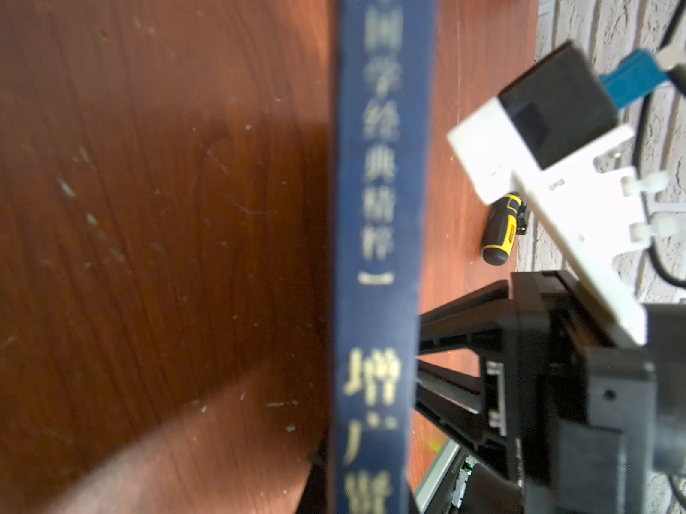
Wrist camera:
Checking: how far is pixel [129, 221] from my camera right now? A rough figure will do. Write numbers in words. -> Three inches
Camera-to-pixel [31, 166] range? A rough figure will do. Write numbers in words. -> Three inches
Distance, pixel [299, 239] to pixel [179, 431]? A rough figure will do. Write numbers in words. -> Three inches
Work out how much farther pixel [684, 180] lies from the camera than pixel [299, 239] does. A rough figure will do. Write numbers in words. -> Ten inches
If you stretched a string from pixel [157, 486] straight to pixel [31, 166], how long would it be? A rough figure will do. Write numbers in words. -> Four inches
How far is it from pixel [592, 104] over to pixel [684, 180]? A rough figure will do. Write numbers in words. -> Nineteen inches
